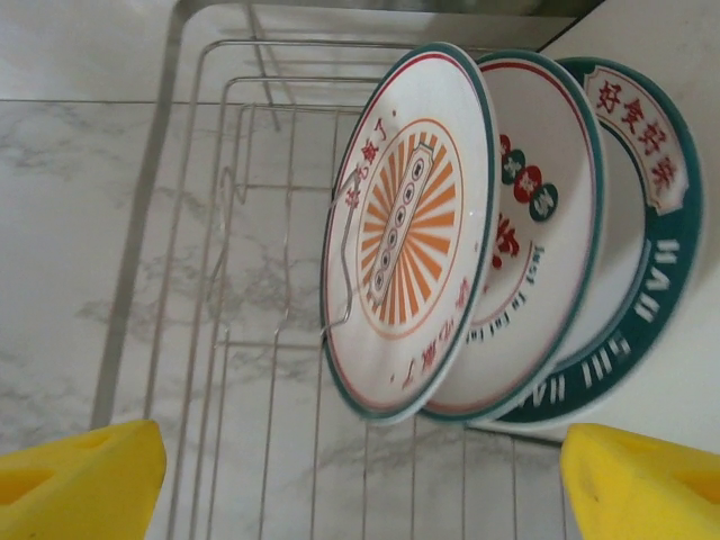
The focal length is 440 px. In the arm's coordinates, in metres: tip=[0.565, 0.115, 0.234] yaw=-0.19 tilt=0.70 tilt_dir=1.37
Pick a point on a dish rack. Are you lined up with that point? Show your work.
Dish rack: at (416, 478)
Spot straight below the gripper: (361, 419)
Offset right in the image: about 0.037 m
Offset up in the image: about -0.042 m
Image right, in the arm's axes = (cos(yaw), sin(yaw)) = (cos(-0.19), sin(-0.19)) = (0.982, -0.189)
Image up, in the arm's axes = (-sin(yaw), cos(yaw)) = (0.189, 0.982)
Move = offset right * image right + offset up * image up = 0.037 * (0.982, -0.189) + (-0.042) * (0.189, 0.982) = (0.028, -0.048) m
Goal = tip + move = (0.565, 0.115) + (0.028, -0.048) = (0.593, 0.067) m
Length of the move = sqrt(0.028^2 + (-0.048)^2) = 0.056 m
Lined up (within 0.02 m)? 0.056 >= 0.02, so no
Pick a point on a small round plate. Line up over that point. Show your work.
Small round plate: at (654, 230)
Spot straight below the gripper: (361, 419)
Offset right in the image: about 0.112 m
Offset up in the image: about 0.071 m
Image right, in the arm's axes = (cos(yaw), sin(yaw)) = (cos(-0.19), sin(-0.19)) = (0.982, -0.189)
Image up, in the arm's axes = (-sin(yaw), cos(yaw)) = (0.189, 0.982)
Move = offset right * image right + offset up * image up = 0.112 * (0.982, -0.189) + 0.071 * (0.189, 0.982) = (0.123, 0.049) m
Goal = tip + move = (0.565, 0.115) + (0.123, 0.049) = (0.688, 0.164) m
Length of the move = sqrt(0.123^2 + 0.049^2) = 0.132 m
Lined up to begin with (within 0.02 m)? 0.132 >= 0.02, so no
